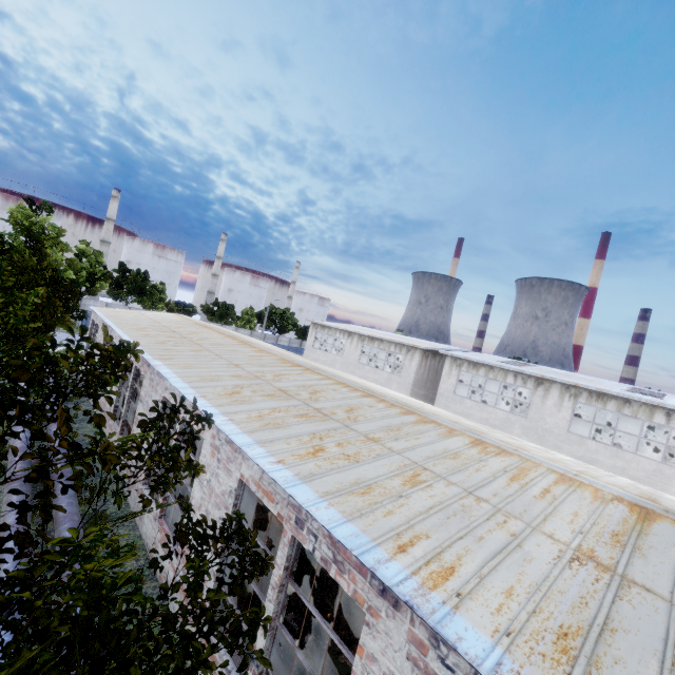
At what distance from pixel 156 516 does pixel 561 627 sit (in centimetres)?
1027

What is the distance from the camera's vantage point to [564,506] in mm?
6406

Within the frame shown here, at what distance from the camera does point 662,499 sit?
29.3ft

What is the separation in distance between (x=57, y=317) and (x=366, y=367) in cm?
2701

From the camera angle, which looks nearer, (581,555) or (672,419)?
(581,555)

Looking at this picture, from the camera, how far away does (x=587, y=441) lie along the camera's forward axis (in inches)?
816

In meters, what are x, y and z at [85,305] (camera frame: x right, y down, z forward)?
(-35.01, -4.48, 46.97)

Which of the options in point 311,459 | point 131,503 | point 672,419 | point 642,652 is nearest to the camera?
point 642,652

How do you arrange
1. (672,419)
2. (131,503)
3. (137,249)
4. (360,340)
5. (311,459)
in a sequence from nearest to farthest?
(311,459) < (131,503) < (672,419) < (360,340) < (137,249)

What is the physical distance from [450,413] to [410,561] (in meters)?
12.4

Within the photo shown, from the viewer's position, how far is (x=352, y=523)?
4957 millimetres

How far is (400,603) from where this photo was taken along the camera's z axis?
161 inches

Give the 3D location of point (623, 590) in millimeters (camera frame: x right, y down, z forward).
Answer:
(3782, 3336, 4457)

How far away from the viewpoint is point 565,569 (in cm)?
469

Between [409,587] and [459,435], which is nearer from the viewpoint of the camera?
[409,587]

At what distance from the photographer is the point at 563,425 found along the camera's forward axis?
2175cm

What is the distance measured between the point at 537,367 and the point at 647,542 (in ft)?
81.2

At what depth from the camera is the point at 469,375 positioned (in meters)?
31.5

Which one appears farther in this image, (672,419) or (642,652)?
(672,419)

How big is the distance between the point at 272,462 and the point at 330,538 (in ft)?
6.11

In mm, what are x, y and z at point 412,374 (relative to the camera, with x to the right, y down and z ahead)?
(6804, 3378, 30453)

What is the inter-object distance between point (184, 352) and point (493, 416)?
21513 mm

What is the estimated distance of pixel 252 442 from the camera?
7.08 metres
